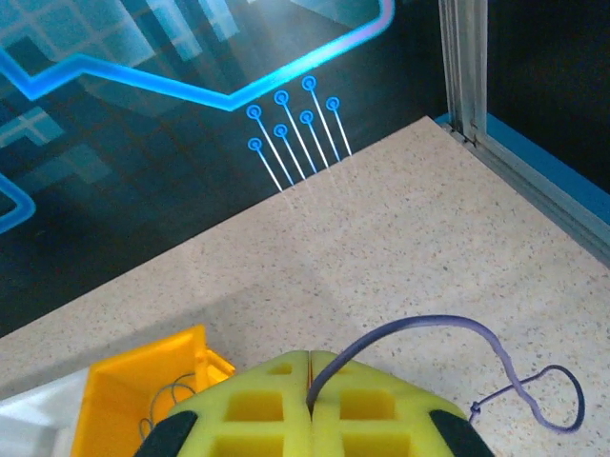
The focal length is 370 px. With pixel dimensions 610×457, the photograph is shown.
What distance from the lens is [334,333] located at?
0.37 m

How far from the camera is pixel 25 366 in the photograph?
0.50 m

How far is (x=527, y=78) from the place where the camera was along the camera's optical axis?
1.306 ft

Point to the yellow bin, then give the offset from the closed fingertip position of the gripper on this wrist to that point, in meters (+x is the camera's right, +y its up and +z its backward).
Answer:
[119,382], offset (-0.182, -0.110, -0.264)

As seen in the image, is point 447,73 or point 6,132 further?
point 447,73

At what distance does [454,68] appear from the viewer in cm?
46.9

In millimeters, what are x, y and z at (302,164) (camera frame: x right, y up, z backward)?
(-5, 94, -514)

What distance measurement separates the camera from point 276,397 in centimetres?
7.1

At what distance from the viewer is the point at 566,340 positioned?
29.6 cm

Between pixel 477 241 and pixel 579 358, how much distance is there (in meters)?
0.13

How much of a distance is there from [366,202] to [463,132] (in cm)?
17.8

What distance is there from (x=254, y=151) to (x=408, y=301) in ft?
0.87

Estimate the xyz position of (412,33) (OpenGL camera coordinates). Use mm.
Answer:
(126, 237, -441)

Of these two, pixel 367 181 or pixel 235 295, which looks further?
pixel 367 181

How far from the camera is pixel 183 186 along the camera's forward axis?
48.1 centimetres

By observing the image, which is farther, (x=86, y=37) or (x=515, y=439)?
(x=86, y=37)

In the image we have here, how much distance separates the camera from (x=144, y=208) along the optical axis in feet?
1.59

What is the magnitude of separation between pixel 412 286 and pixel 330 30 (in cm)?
29.2
